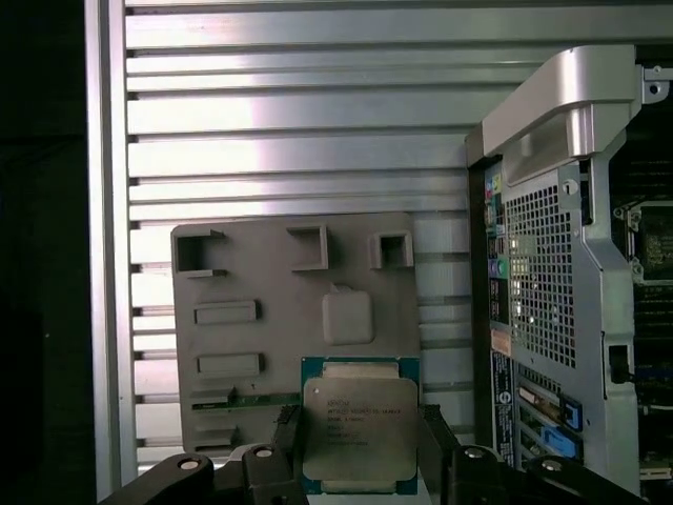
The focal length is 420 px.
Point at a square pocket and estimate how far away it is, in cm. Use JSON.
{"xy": [392, 250], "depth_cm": 36.5}
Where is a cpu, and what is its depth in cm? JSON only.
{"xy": [359, 431], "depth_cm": 15.3}
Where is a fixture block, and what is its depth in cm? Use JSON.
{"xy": [296, 317], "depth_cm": 37.4}
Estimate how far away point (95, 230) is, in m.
0.378
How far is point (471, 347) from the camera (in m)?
0.379
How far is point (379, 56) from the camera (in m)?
0.385
